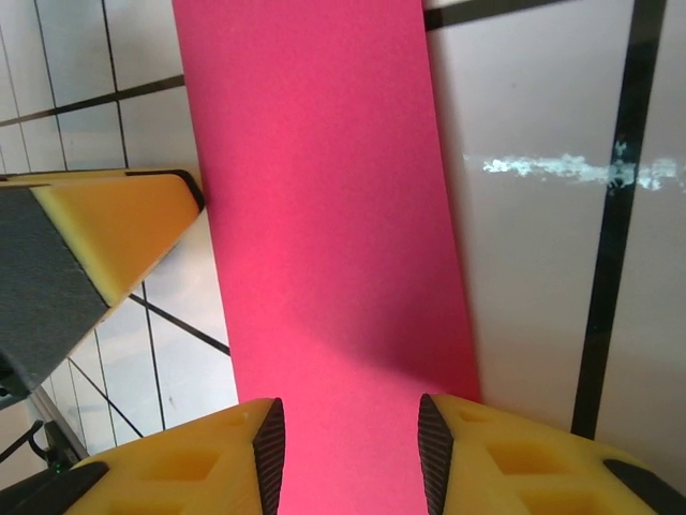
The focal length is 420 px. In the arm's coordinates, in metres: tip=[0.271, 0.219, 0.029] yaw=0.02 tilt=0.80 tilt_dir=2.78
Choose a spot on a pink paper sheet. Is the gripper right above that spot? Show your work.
Pink paper sheet: at (311, 90)
Spot straight below the gripper: (401, 388)
Gap right in the image ≈ -0.026 m
Gap up in the image ≈ 0.074 m
Image right, in the arm's axes = (cos(yaw), sin(yaw)) = (cos(0.02), sin(0.02)) = (1.000, 0.020)
Image up, in the arm's axes = (-sin(yaw), cos(yaw)) = (-0.020, 1.000)
Move = gap right × image right + gap up × image up = -0.026 × (1.000, 0.020) + 0.074 × (-0.020, 1.000) = (-0.027, 0.073) m
Target = tip + move = (0.271, 0.219) + (-0.027, 0.073) = (0.244, 0.292) m
Length of the move = √((-0.027)² + 0.073²) = 0.078 m
Lined up (within 0.02 m)? 0.078 ≥ 0.02, so no
